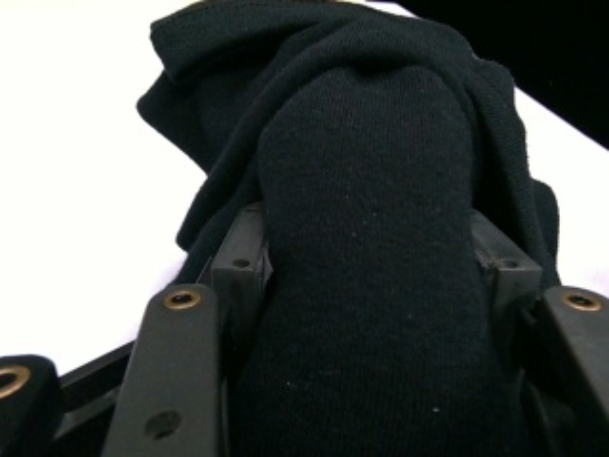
[request] Taking the cloth near x=372, y=179 as the reference, how far behind it is the spot at pixel x=229, y=120 in depth? No need to be exact.
[reply] 4 centimetres
[request] What's the depth of the spot at pixel x=191, y=119 in this frame? No need to be exact.
[reply] 14 centimetres
